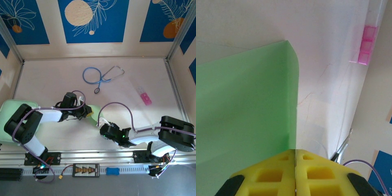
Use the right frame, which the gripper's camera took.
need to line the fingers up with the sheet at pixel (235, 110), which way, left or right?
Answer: Left.
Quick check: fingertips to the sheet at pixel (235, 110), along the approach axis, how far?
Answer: Around 2.3cm.
